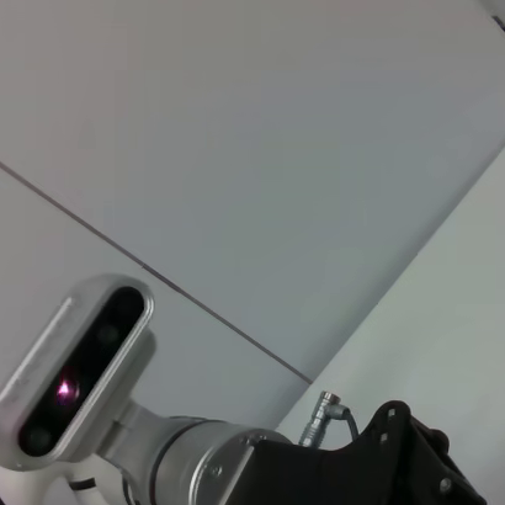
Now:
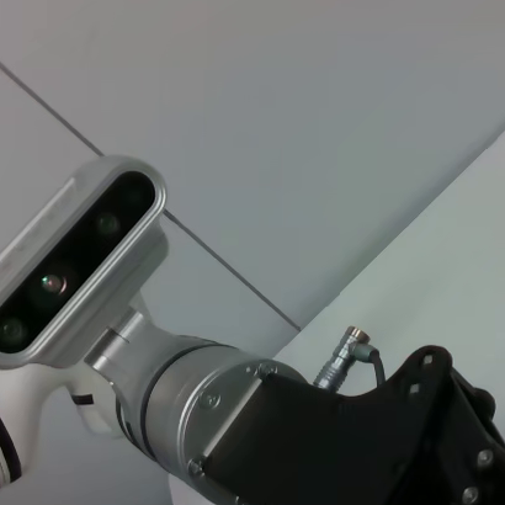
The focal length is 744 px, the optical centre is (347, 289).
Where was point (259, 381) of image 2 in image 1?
[252, 448]
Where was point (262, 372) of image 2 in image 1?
[253, 440]
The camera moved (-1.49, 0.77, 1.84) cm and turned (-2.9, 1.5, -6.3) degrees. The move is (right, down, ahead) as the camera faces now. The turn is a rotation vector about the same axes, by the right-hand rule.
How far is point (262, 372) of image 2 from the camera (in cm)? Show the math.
Same point in image 1: (253, 440)
Lens distortion: small
Without the rotation = (253, 440) rotated by (2.9, -1.5, 6.3) degrees = (220, 390)
Parallax in x = 220 - 262 = -42 px
Pixels from centre = 220 - 347 = -127 px
Depth = (focal length · move right - pixels from centre · move ahead) / parallax = (744 · (-1.49) - (-127) · 1.84) / (-42) = (-1108.56 - (-233.68)) / (-42) = -874.88 / (-42) = 20.8 cm
